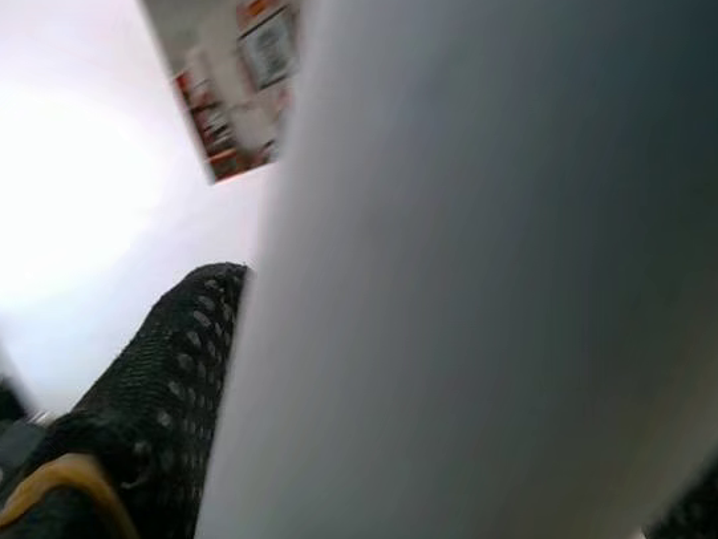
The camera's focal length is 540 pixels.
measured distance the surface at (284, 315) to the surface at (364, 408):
13 millimetres
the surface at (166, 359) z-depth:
65 millimetres
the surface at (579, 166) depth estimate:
44 millimetres
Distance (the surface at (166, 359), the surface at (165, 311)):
7 millimetres
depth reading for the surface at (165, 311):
70 millimetres
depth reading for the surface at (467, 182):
46 millimetres
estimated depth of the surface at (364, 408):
53 millimetres
